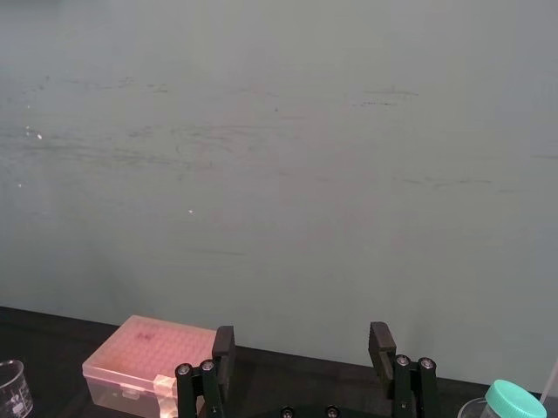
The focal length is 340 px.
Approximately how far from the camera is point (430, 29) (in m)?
0.504

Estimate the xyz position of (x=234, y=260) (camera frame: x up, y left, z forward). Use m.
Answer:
(-0.098, 0.100, 0.726)

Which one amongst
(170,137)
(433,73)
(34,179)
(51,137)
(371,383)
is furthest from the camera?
(34,179)

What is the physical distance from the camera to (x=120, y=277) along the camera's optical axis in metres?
0.811

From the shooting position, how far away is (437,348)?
27.85 inches

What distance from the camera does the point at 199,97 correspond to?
0.609 m

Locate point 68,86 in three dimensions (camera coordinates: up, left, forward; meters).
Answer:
(0.245, 0.409, 0.649)

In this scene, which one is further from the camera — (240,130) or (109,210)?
(109,210)

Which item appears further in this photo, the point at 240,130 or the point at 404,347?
the point at 404,347

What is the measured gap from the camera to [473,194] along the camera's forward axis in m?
0.580

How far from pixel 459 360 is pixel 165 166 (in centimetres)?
72.0

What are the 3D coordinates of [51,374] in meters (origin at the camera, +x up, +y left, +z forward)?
(-0.186, 0.266, 0.393)

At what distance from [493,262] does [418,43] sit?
1.318 ft

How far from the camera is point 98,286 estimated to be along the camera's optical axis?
83.7cm

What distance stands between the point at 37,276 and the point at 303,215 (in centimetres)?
71.6

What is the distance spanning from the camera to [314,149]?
1.984 feet

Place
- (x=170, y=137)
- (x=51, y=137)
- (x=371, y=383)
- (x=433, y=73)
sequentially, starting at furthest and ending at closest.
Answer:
(x=51, y=137)
(x=170, y=137)
(x=433, y=73)
(x=371, y=383)

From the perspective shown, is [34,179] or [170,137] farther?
[34,179]

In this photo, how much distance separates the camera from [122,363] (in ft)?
1.116

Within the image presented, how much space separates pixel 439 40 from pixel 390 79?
86 millimetres

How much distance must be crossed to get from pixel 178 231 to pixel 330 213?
0.324 metres

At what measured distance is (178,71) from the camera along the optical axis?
59.9 cm

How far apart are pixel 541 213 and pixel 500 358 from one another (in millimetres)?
315
